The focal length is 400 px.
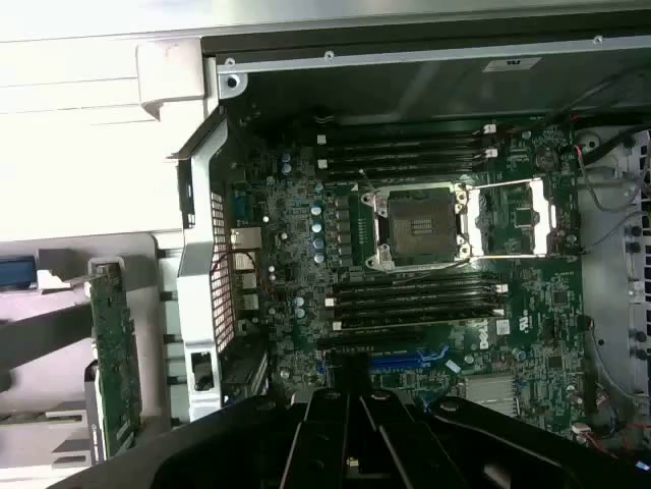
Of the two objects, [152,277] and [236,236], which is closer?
[236,236]

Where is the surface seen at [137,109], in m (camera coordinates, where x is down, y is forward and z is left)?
(-0.127, 0.362, 0.170)

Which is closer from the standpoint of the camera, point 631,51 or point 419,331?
point 631,51

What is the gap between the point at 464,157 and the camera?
0.348 m

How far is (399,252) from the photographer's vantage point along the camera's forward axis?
1.150ft

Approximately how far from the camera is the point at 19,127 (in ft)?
1.190

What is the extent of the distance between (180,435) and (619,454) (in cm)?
42.9

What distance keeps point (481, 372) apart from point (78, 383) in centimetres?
36.8

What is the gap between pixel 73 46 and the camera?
14.14 inches

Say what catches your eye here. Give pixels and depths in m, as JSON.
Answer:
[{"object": "green motherboard", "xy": [427, 256], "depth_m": 0.351}, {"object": "thin green-backed gpu card", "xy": [115, 357], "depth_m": 0.310}]

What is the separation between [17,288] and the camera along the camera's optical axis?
12.32 inches

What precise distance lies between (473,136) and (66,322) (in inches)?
14.81

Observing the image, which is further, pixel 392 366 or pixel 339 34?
pixel 392 366

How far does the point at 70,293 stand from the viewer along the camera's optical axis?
0.363 m

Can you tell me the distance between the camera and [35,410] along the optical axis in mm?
364

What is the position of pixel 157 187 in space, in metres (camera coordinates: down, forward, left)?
(-0.056, 0.365, 0.153)

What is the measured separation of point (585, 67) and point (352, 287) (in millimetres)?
227

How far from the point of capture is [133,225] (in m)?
0.366
